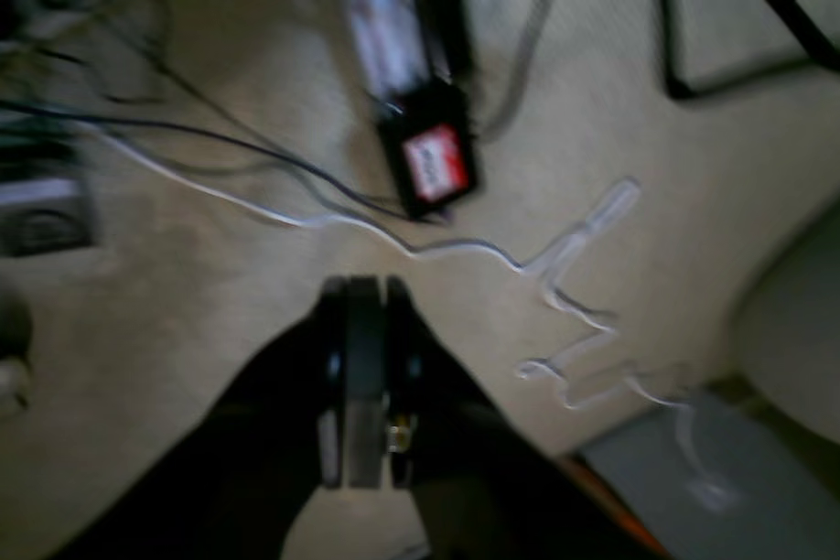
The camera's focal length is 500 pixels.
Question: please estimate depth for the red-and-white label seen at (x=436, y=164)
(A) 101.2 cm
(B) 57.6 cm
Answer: B

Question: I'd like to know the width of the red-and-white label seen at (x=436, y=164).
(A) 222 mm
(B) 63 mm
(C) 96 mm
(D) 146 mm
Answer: B

